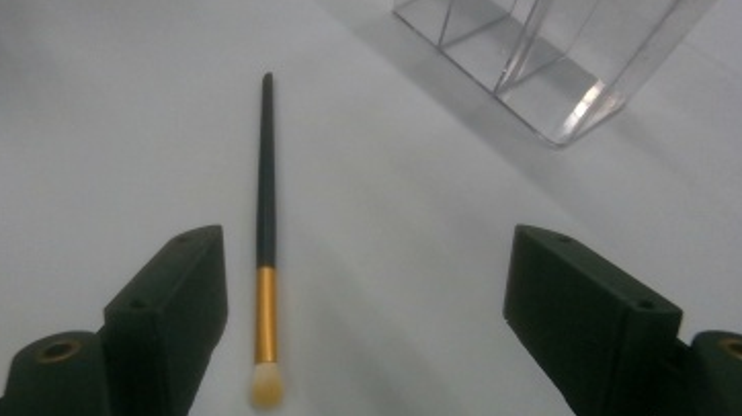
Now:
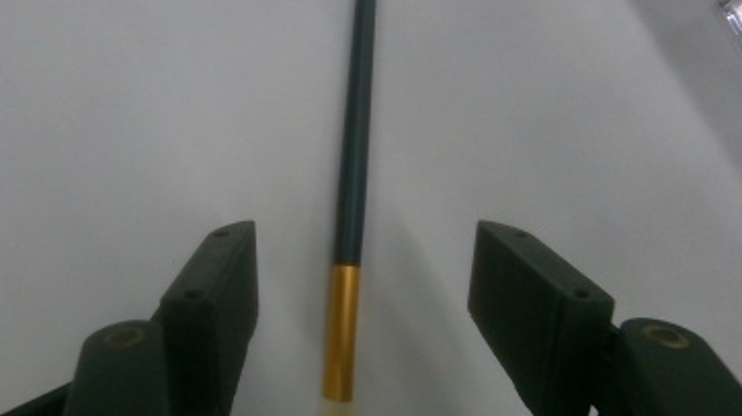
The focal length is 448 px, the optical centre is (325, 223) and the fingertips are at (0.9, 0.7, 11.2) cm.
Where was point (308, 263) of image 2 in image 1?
[239, 266]
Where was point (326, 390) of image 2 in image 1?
[257, 357]
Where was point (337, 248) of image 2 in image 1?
[258, 255]
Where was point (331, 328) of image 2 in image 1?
[257, 314]
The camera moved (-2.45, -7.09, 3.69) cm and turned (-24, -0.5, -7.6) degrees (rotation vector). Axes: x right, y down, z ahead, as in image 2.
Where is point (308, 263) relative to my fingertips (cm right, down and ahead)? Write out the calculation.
In image 1: (239, 266)
Lens distortion: small
Without the rotation = (239, 266) rotated by (24, 0.5, 7.6) degrees = (246, 61)
Shift in y = 61 - 263 = -202 px
Pixels from centre = 61 - 223 = -162 px
Depth = (focal length * move down - pixels from centre * move ahead) / shift = (448 * (-7.09) - (-162) * 3.69) / (-202) = (-3176.32 - (-597.78)) / (-202) = -2578.54 / (-202) = 12.8 cm
Right of the camera = (x - centre x) * depth / focal length = (308 - 325) * 12.8 / 448 = -0.5 cm
Down from the camera = (y - centre y) * depth / focal length = (263 - 223) * 12.8 / 448 = 1.1 cm
Offset = (right, down, depth) - fingertips = (-0.5, 1.1, 12.8) - (0.9, 0.7, 11.2) = (-1.4, 0.4, 1.6) cm
Would the fingertips close on that exact spot? maybe
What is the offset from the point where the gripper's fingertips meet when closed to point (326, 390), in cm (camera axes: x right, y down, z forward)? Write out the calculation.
In image 1: (257, 357)
Lens distortion: small
Without the rotation = (257, 357) rotated by (24, 0.5, 7.6) degrees = (259, 156)
Shift in y = 156 - 390 = -234 px
Pixels from centre = 156 - 223 = -67 px
Depth = (focal length * move down - pixels from centre * move ahead) / shift = (448 * (-7.09) - (-67) * 3.69) / (-234) = (-3176.32 - (-247.23)) / (-234) = -2929.09 / (-234) = 12.5 cm
Right of the camera = (x - centre x) * depth / focal length = (326 - 325) * 12.5 / 448 = 0.0 cm
Down from the camera = (y - centre y) * depth / focal length = (390 - 223) * 12.5 / 448 = 4.7 cm
Offset = (right, down, depth) - fingertips = (0.0, 4.7, 12.5) - (0.9, 0.7, 11.2) = (-0.9, 4.0, 1.3) cm
Would the fingertips close on that exact spot? no
